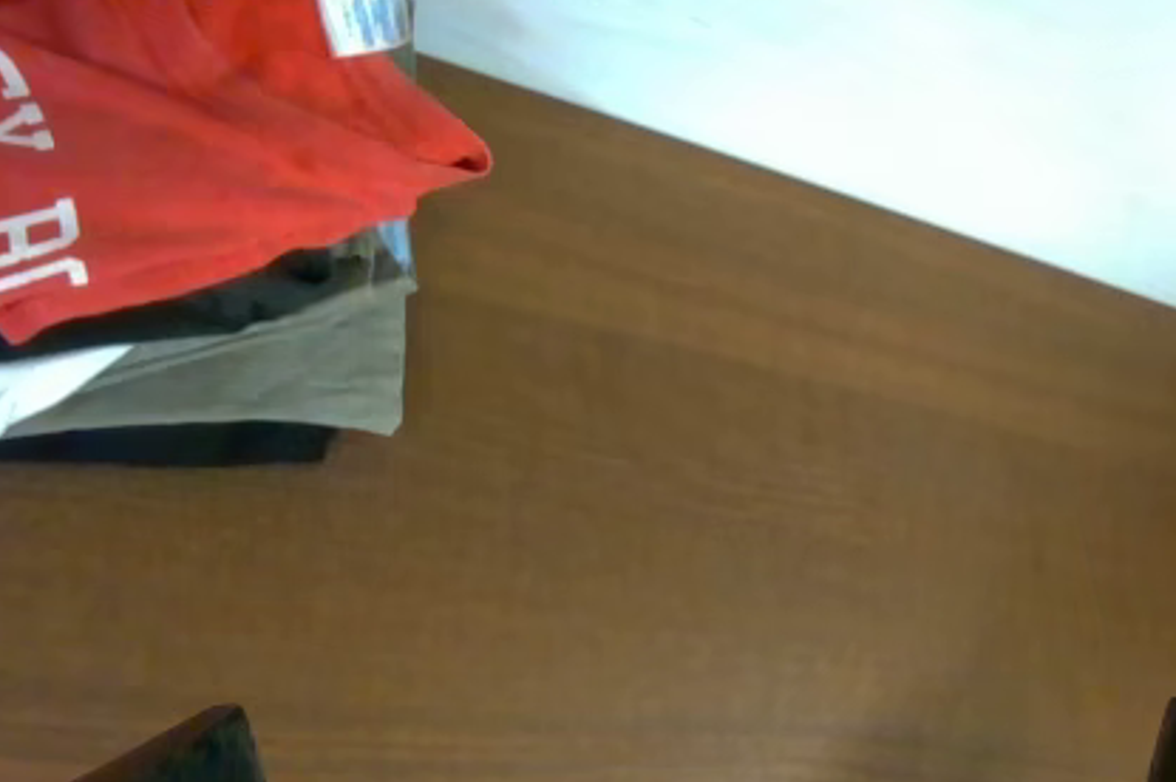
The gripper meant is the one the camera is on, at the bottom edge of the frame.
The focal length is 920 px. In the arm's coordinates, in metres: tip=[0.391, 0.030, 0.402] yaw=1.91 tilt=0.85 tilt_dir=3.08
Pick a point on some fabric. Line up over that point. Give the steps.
Fabric: at (77, 83)
Going straight down, the gripper lands at: (370, 722)
Offset right in the picture ≈ -0.150 m
Offset up in the picture ≈ 0.247 m
Picture right, in the arm's axes = (cos(yaw), sin(yaw)) = (cos(1.91), sin(1.91)) = (-0.333, 0.943)
Picture up, in the arm's axes = (-sin(yaw), cos(yaw)) = (-0.943, -0.333)
Move = offset right × picture right + offset up × picture up = -0.150 × (-0.333, 0.943) + 0.247 × (-0.943, -0.333) = (-0.183, -0.224) m
New position = tip + move = (0.391, 0.030) + (-0.183, -0.224) = (0.208, -0.194) m
Length of the move = √((-0.183)² + (-0.224)²) = 0.289 m
Lined up before moving (within 0.02 m)? 0.289 ≥ 0.02, so no
